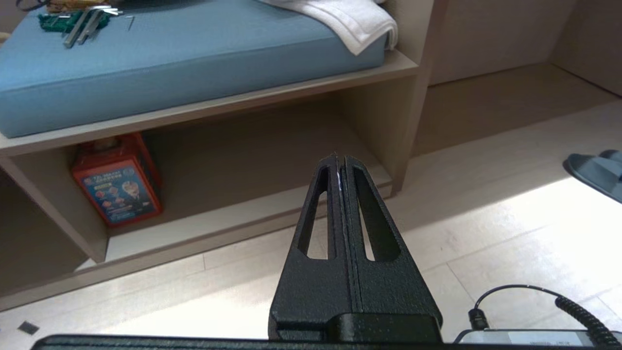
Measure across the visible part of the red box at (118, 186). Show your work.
Actual size ~ 19.6 cm
Edge pixels: (102, 151), (135, 221)
Apparent size = sqrt((135 - 102)**2 + (221 - 151)**2) = 77 px
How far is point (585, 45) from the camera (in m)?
1.411
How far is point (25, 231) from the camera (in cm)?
80.7
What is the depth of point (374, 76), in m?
0.663
